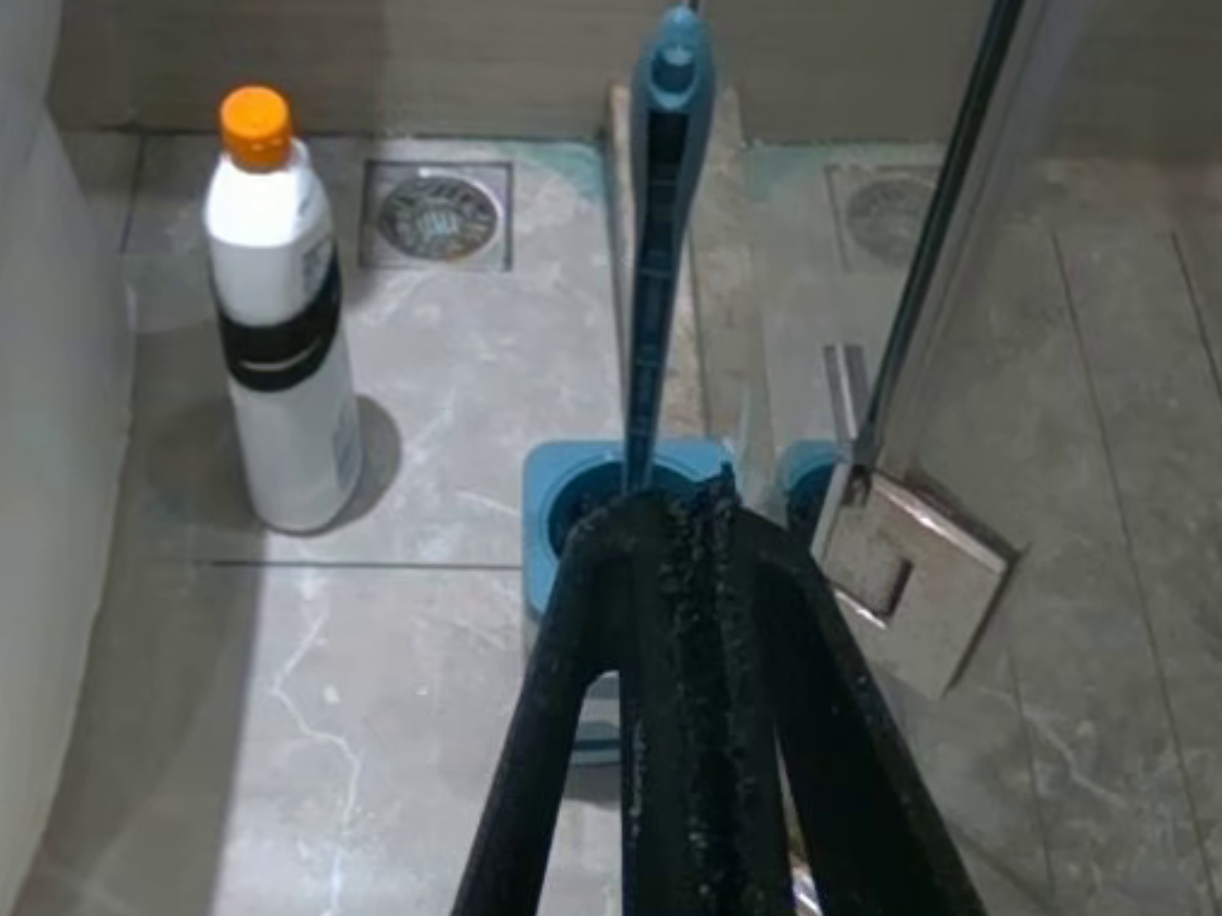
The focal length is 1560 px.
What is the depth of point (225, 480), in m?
0.860
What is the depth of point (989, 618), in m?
0.508
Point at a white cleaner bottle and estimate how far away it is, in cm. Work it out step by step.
Pixel: (261, 206)
Edges: (219, 317), (338, 301)
Span in pixels = sqrt((338 - 219)^2 + (317 - 301)^2) = 120 px
Real span: about 5.6 cm
Depth = focal length * real span / span in pixels = 1560 * 5.6 / 120 = 72.8 cm
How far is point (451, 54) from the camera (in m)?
0.946
